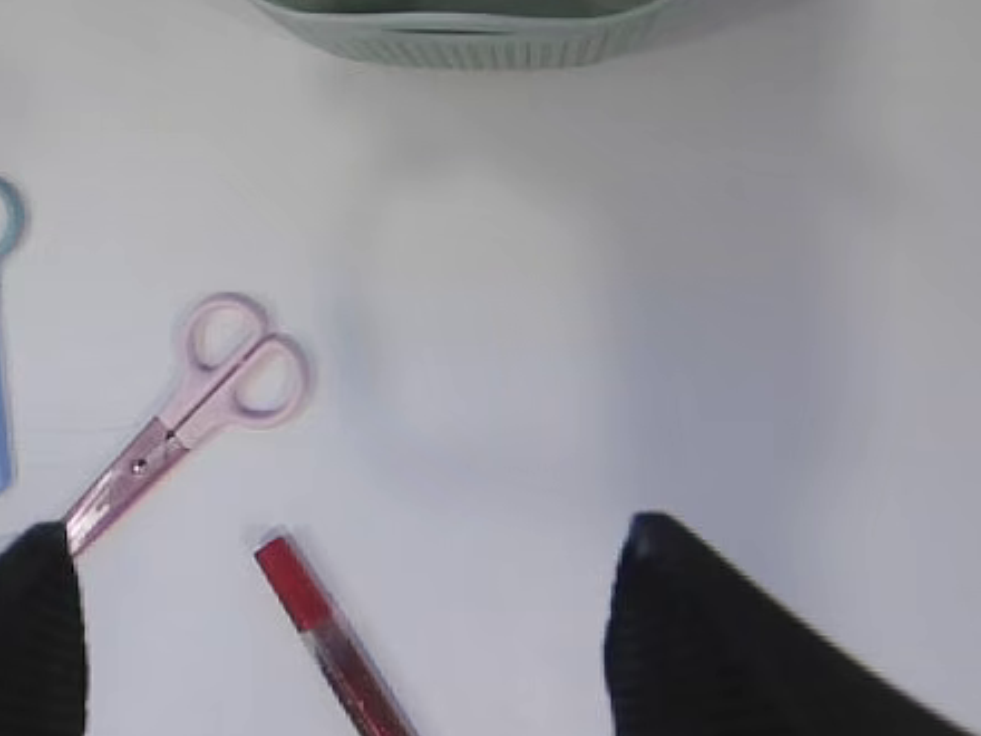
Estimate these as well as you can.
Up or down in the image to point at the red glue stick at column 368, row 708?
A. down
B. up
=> A
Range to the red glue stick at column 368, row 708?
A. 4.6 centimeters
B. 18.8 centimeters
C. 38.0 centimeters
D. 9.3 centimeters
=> C
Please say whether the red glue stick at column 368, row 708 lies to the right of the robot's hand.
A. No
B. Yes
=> B
